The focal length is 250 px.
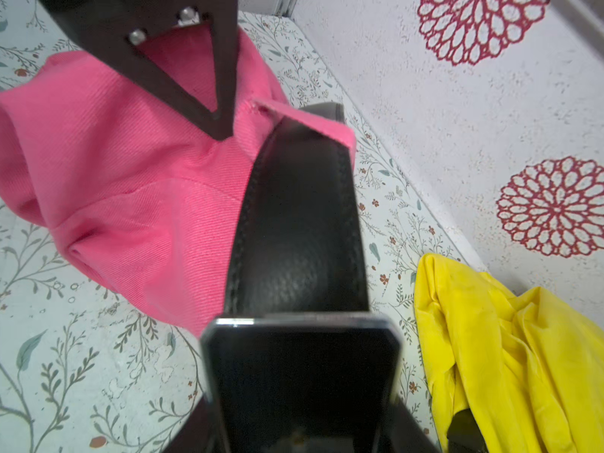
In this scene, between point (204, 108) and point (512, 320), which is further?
point (512, 320)

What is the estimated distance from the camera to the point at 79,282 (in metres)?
0.244

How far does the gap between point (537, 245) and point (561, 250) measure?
1.30 inches

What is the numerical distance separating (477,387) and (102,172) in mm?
446

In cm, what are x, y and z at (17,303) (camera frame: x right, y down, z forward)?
(-24.7, 6.2, 22.0)

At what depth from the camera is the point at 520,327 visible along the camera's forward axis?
1.217 ft

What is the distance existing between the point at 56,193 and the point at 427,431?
18.02 inches

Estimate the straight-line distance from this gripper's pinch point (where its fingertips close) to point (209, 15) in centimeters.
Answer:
13.9

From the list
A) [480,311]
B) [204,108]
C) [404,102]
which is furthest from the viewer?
[404,102]

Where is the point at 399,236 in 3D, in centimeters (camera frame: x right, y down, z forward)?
(18.7, 1.7, 48.6)

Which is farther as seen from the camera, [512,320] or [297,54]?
[297,54]

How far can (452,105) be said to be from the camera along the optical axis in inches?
19.84

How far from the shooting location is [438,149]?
21.61 inches

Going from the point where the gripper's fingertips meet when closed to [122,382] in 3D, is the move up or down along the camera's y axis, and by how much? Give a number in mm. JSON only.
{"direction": "down", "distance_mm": 81}

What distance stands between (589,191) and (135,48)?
623 millimetres

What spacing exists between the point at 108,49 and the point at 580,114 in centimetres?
59.5

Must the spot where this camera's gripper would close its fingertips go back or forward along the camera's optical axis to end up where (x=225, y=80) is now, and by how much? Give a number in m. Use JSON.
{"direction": "forward", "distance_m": 0.030}

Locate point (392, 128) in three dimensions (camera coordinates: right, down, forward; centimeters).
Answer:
(21.4, -21.9, 60.2)

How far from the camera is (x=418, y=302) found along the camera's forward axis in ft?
1.392

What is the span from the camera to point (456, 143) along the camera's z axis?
1.715 ft

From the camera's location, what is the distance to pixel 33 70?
306 mm

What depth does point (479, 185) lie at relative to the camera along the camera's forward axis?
0.520 metres

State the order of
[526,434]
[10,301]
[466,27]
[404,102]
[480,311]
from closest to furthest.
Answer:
1. [10,301]
2. [526,434]
3. [480,311]
4. [466,27]
5. [404,102]

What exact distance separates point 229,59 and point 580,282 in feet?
2.173

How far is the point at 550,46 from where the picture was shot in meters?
0.388

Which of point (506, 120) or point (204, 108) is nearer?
point (204, 108)

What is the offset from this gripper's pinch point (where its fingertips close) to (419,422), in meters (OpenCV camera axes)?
(0.158, 0.195, 0.248)
